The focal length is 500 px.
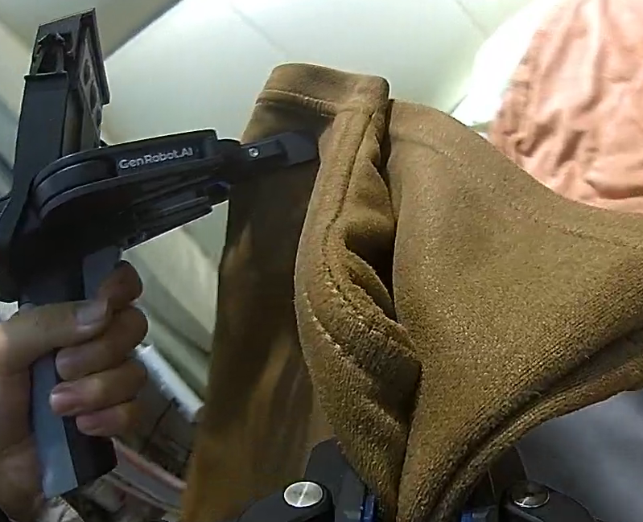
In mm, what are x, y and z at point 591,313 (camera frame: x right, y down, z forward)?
(42, 8, 71)

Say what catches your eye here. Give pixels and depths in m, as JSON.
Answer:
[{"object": "brown garment", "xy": [485, 247], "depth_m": 0.098}]

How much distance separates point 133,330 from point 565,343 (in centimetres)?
17.5

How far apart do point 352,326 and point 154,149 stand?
115 mm

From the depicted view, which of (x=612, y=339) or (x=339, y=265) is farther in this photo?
(x=339, y=265)

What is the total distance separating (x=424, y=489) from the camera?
0.242 feet

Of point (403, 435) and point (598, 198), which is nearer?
point (403, 435)

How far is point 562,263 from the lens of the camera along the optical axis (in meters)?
0.083

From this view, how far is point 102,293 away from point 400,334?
14.3 centimetres

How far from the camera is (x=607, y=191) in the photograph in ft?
1.157

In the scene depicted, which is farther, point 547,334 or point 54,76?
point 54,76

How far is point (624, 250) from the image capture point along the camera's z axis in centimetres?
7.6

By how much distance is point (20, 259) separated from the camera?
173 millimetres

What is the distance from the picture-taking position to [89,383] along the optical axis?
7.24 inches

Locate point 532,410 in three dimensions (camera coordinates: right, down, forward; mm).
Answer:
(32, 23, 72)

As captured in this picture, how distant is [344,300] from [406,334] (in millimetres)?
13

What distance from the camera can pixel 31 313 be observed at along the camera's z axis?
18.2 centimetres

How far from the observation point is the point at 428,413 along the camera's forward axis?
81 millimetres
